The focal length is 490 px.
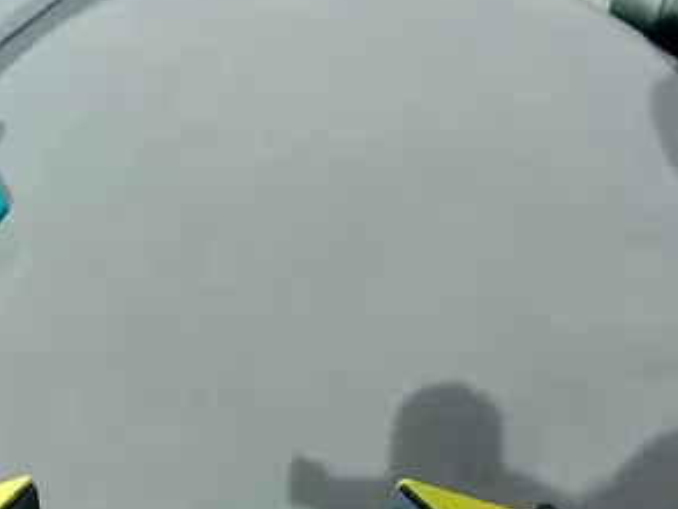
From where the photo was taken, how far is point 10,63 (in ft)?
1.853

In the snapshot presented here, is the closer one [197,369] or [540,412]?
[540,412]

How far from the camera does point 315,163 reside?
0.402m

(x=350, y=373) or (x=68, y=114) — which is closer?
(x=350, y=373)

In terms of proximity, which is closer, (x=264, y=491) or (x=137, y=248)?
(x=264, y=491)

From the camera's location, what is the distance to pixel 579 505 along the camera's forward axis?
0.887 ft

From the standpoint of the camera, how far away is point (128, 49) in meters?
0.512

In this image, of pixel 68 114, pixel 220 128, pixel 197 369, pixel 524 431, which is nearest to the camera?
pixel 524 431

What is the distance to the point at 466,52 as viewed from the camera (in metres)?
0.434

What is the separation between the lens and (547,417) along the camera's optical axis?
0.298 metres

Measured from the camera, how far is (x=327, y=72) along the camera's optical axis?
0.443m

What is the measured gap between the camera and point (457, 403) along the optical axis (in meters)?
0.311

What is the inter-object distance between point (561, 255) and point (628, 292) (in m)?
0.061

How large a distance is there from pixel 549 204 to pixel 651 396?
163mm

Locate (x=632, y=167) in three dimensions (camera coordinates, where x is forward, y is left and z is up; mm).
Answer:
(365, -257, 80)

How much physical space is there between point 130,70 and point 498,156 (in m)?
0.397

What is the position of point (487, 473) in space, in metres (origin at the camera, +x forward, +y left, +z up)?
(0.289, -0.103, -0.137)

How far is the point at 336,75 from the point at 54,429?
40.3 centimetres

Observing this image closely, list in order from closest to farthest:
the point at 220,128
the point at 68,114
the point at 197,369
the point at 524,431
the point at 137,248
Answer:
the point at 524,431 < the point at 197,369 < the point at 137,248 < the point at 220,128 < the point at 68,114

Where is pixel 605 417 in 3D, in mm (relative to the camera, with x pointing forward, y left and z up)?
(292, -191, -103)

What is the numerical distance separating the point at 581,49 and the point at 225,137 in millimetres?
367

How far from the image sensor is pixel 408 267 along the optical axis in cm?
35.5

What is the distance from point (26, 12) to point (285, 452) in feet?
2.578
